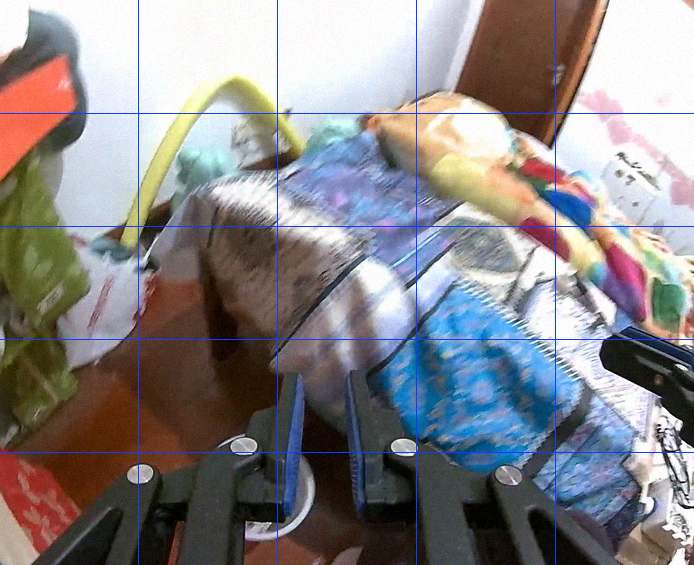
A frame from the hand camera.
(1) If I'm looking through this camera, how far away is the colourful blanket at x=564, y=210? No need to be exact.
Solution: 699 mm
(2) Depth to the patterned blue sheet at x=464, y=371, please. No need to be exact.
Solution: 399 mm
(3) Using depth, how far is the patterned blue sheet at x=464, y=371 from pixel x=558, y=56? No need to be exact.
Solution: 2918 mm
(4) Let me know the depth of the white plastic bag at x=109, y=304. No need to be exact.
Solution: 683 mm
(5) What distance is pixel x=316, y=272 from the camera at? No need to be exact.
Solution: 411 mm
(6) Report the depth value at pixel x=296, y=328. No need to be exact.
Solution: 428 mm
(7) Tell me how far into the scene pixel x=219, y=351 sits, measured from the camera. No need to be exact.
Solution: 766 mm
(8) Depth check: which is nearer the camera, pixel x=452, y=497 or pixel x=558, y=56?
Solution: pixel x=452, y=497
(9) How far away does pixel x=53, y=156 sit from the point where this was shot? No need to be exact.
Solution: 591 mm
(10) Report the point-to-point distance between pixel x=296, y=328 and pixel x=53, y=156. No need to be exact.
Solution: 815 mm
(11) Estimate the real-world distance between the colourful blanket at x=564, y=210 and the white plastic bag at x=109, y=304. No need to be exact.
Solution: 1136 mm
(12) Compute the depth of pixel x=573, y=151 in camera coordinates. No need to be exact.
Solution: 1801 mm
